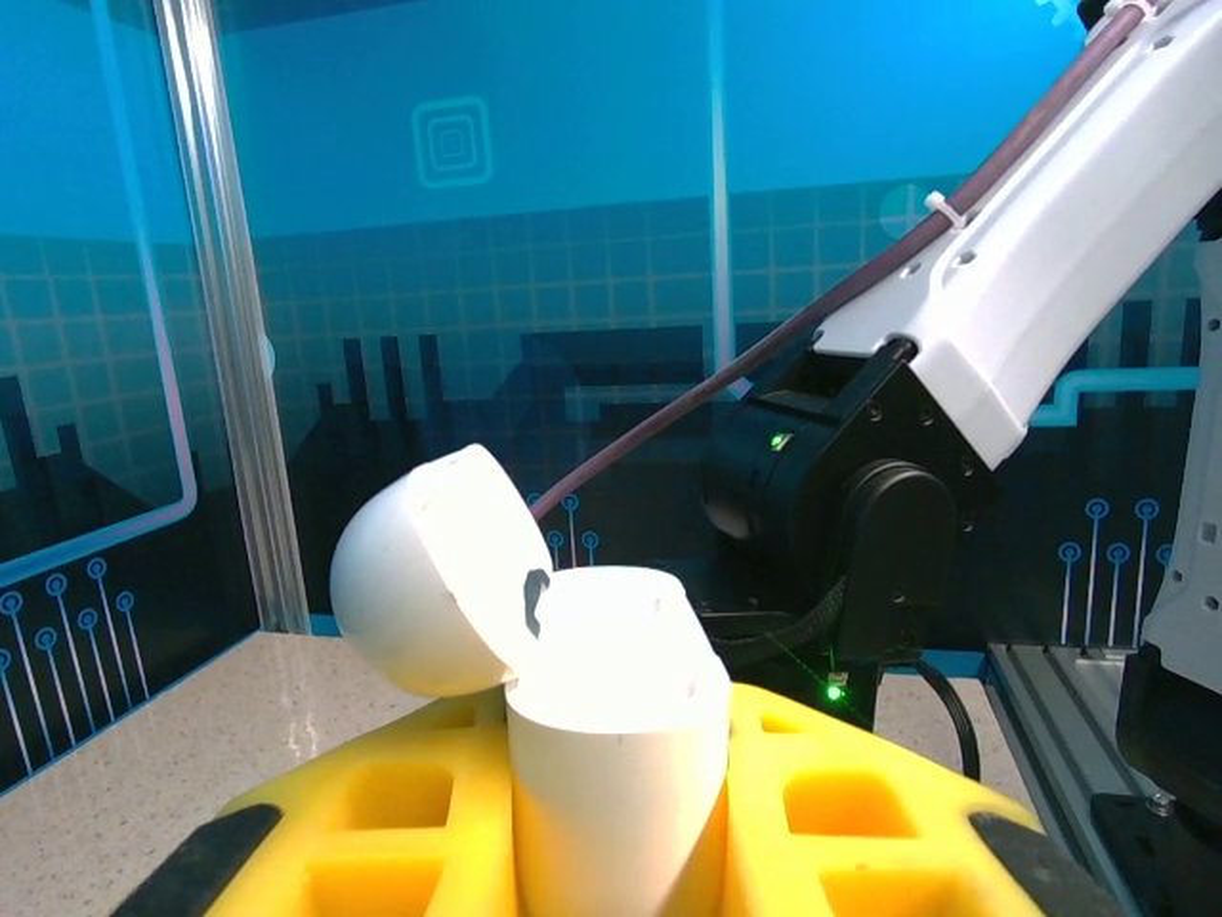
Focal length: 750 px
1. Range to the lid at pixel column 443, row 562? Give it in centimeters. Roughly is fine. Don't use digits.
Seven centimetres.
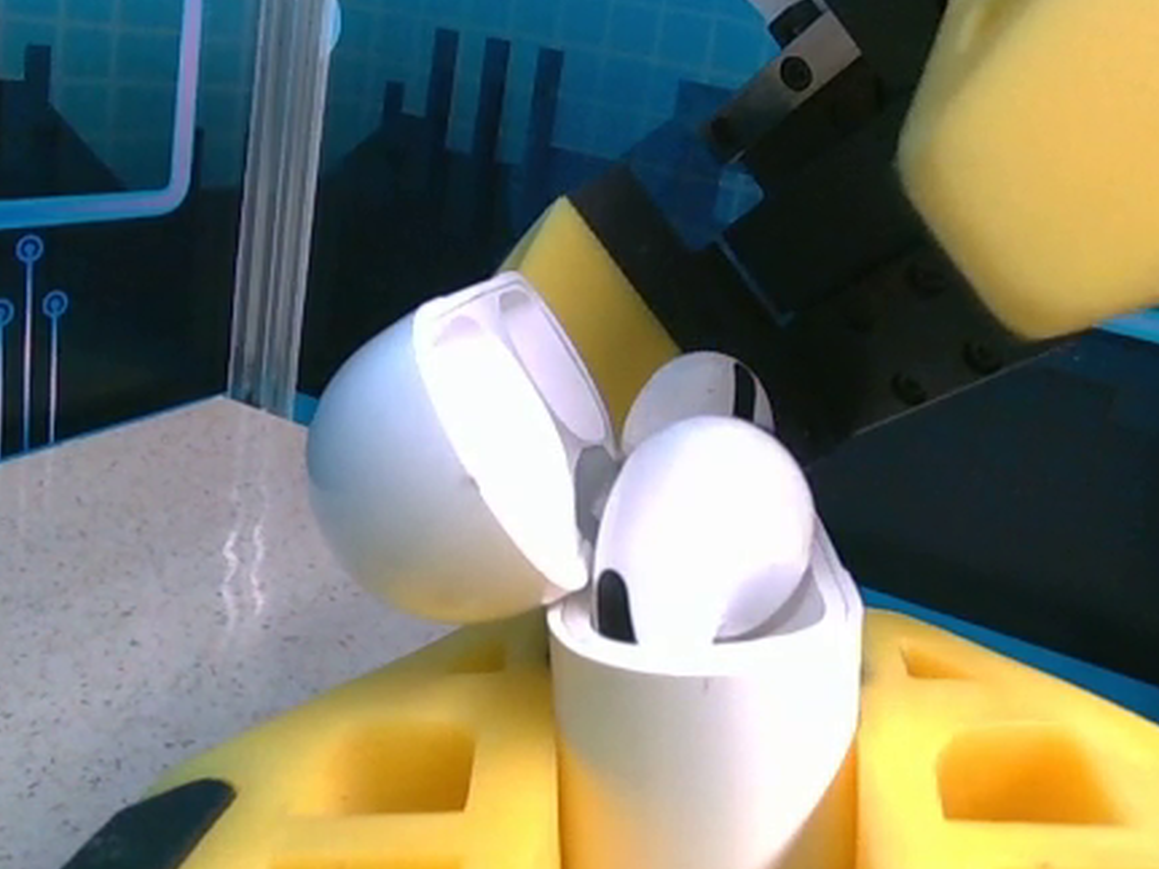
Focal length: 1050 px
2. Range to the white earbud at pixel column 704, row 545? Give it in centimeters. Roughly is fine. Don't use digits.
Seven centimetres.
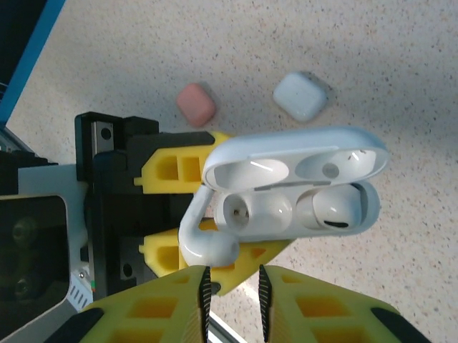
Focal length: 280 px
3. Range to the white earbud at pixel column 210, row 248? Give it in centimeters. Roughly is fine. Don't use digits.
Eleven centimetres.
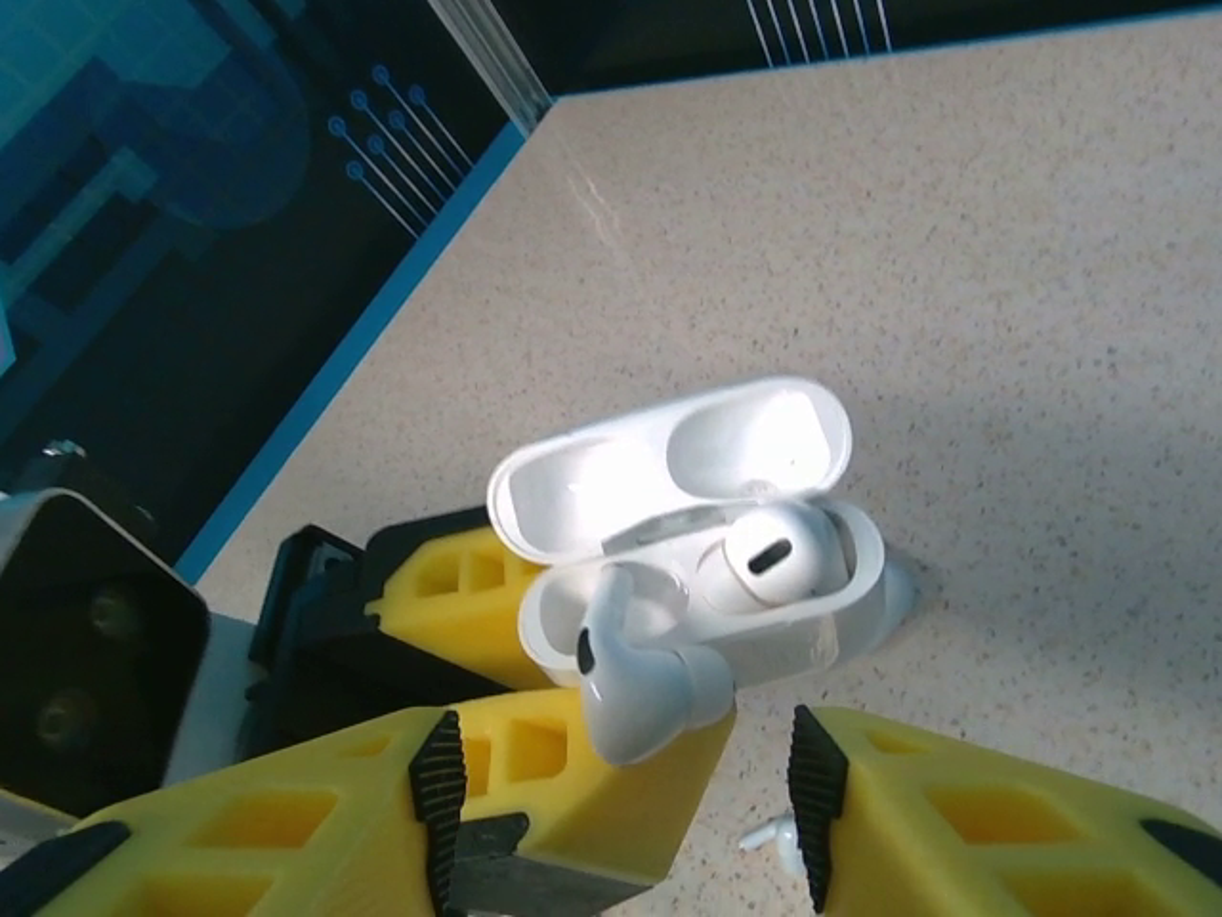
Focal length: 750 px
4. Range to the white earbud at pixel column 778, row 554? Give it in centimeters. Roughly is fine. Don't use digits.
Eleven centimetres.
